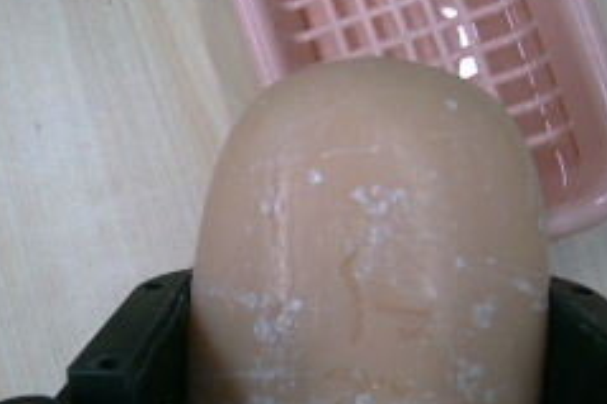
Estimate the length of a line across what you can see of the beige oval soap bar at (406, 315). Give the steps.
True size: about 5.2 cm
Opposite edges: (191, 315), (544, 315)
Size in pixels = 544 - 191 = 353 px
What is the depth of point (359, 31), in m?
0.156
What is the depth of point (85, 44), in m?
0.174
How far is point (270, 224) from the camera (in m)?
0.074
